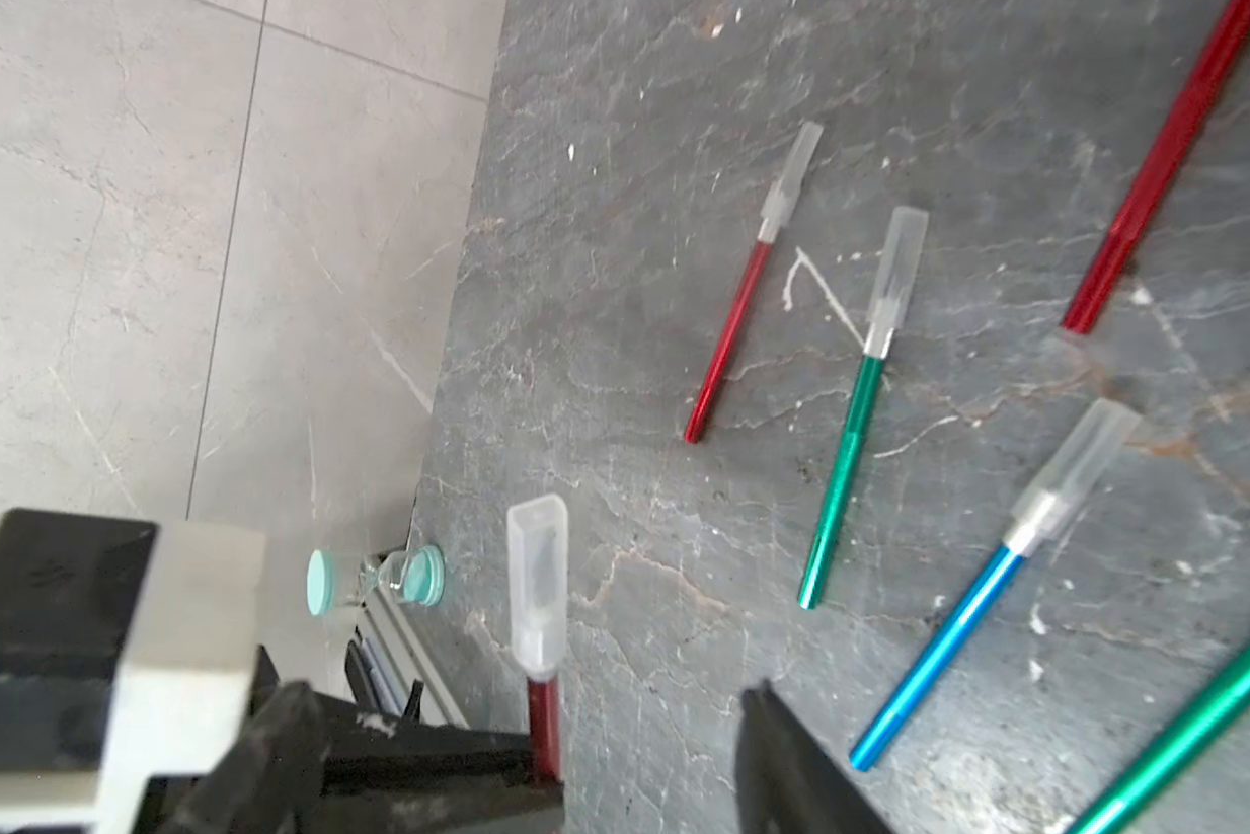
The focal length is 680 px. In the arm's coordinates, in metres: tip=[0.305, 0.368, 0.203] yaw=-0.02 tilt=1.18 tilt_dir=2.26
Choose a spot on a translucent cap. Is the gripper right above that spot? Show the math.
Translucent cap: pixel (1052, 497)
Where the gripper would land: (1107, 646)
Error right in the image: about -0.001 m
Error up in the image: about 0.037 m
Image right, in the arm's axes = (cos(yaw), sin(yaw)) = (cos(-0.02), sin(-0.02)) = (1.000, -0.020)
Image up, in the arm's axes = (-sin(yaw), cos(yaw)) = (0.020, 1.000)
Move = error right * image right + error up * image up = -0.001 * (1.000, -0.020) + 0.037 * (0.020, 1.000) = (0.000, 0.037) m
Target = tip + move = (0.305, 0.368) + (0.000, 0.037) = (0.305, 0.405) m
Distance to move = sqrt(0.000^2 + 0.037^2) = 0.037 m
Lined up (within 0.02 m)? 0.037 >= 0.02, so no
